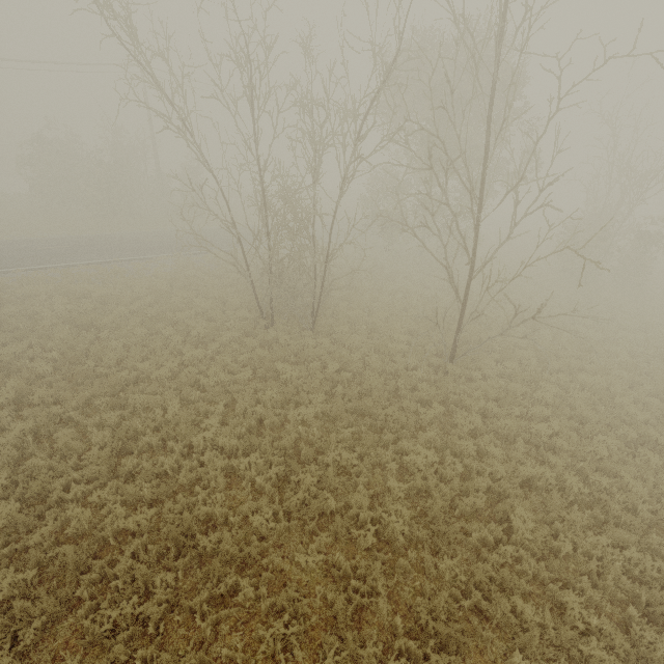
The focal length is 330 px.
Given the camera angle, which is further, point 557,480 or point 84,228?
point 84,228

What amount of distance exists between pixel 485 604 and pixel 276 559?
391 centimetres

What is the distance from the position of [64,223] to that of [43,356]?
22228 mm

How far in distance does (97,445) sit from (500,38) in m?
14.7

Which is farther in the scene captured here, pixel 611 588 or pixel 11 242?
pixel 11 242

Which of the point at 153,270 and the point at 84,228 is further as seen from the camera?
the point at 84,228

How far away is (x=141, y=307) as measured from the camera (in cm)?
1496

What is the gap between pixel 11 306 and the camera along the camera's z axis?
48.4 ft

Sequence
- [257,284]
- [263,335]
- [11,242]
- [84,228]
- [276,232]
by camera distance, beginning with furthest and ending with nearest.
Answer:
[84,228], [11,242], [257,284], [263,335], [276,232]

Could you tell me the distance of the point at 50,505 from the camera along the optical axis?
7.33 meters

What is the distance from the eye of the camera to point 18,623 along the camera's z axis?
16.8 feet

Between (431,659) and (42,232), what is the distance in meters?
33.9

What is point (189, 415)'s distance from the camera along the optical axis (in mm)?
9531

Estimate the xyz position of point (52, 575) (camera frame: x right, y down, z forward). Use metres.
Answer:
(-5.05, 4.39, 6.00)

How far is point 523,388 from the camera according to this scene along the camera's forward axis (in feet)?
37.7

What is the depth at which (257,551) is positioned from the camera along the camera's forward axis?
663 centimetres

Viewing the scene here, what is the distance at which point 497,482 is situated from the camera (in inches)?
326

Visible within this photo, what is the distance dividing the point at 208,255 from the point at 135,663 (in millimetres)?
19741

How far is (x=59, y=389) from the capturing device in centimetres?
1032

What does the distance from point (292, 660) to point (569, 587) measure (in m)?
5.46

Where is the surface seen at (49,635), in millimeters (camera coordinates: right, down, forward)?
(-4644, 4984, 5453)

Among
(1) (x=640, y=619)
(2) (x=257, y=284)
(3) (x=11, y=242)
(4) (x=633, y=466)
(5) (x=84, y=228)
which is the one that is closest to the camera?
(1) (x=640, y=619)

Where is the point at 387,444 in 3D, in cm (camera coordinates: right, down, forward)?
(158, 320, 943)
